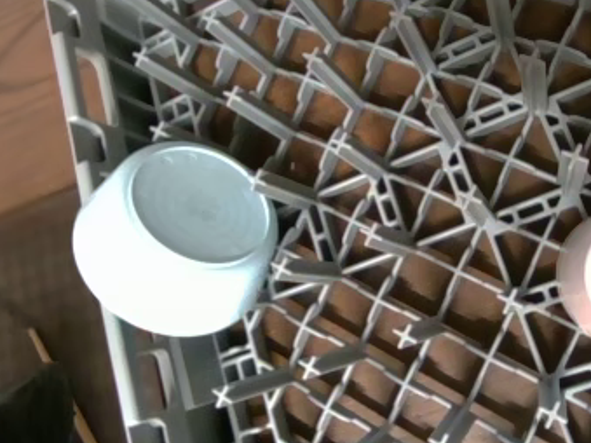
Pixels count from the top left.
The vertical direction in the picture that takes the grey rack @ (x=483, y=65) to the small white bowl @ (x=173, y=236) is down.
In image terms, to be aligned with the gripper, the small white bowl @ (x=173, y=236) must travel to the right.
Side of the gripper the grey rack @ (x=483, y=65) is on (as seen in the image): right
